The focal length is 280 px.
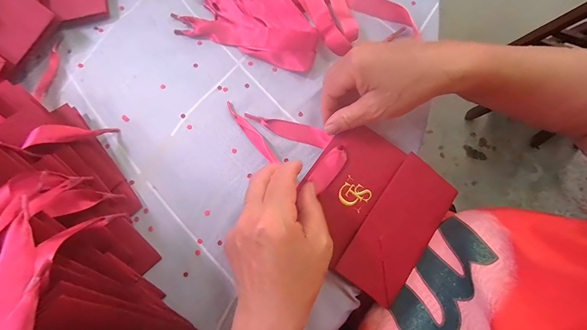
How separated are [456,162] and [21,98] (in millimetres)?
1366

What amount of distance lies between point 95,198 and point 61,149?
0.187ft

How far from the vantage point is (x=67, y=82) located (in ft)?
1.06

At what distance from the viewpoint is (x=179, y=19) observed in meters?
0.34

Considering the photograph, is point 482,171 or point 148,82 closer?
point 148,82

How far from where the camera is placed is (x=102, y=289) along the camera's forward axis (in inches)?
8.12

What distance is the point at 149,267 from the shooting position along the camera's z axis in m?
0.27

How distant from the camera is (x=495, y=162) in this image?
1203 millimetres

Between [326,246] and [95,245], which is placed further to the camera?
[95,245]

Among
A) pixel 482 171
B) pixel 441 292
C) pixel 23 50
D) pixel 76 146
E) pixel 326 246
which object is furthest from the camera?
pixel 482 171

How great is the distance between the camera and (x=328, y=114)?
0.941 ft

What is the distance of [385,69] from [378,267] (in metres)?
0.18

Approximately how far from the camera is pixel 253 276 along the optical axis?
0.630 ft

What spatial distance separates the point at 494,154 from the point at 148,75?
1359 mm

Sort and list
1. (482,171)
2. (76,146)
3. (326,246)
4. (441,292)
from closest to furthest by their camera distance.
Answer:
(326,246)
(441,292)
(76,146)
(482,171)

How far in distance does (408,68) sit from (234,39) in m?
0.20

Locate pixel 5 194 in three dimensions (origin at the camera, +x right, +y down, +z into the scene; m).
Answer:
(-0.200, 0.020, 0.193)

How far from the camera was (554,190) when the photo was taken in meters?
1.16

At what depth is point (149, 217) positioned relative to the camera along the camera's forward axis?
29.1cm

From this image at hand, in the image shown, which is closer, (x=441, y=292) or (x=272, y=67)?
(x=441, y=292)

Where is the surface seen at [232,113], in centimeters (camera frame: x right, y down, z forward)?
(-6.9, -5.8, 31.1)

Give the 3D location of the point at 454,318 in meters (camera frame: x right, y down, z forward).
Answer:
(0.127, 0.121, 0.219)

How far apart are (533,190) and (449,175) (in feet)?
1.14
